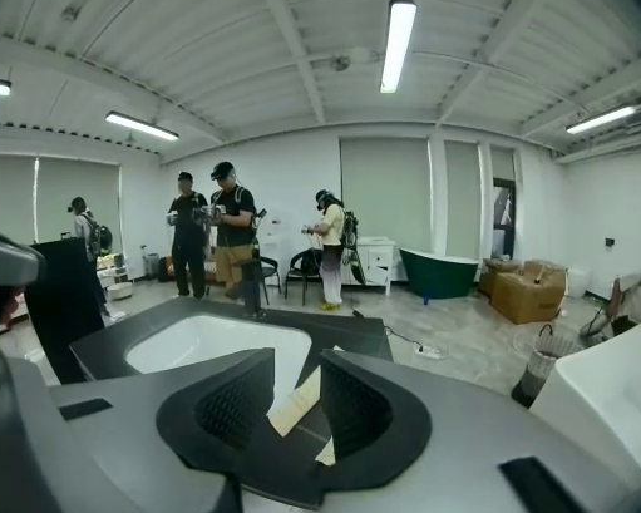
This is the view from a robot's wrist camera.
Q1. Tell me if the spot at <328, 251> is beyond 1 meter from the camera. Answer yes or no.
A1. yes

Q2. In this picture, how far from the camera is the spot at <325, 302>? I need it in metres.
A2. 2.3 meters

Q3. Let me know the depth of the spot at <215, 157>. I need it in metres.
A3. 3.2 meters

